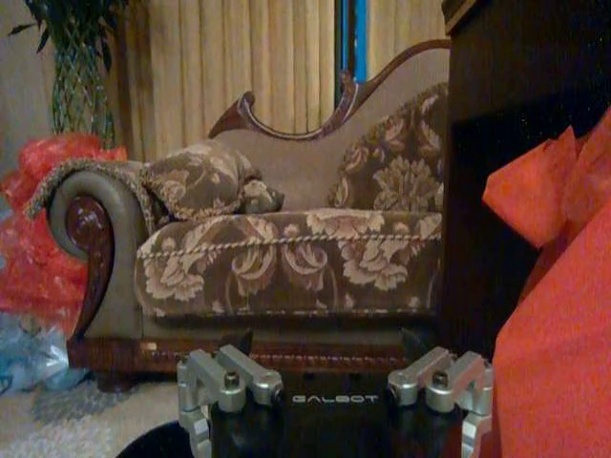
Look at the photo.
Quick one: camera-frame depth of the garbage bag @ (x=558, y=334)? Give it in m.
~0.192 m
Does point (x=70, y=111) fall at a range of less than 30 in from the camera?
nope
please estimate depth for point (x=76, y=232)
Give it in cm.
~100.2 cm
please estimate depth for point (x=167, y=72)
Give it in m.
~2.383 m
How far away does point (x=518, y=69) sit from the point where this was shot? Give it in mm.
~361 mm
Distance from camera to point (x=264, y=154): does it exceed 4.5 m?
nope
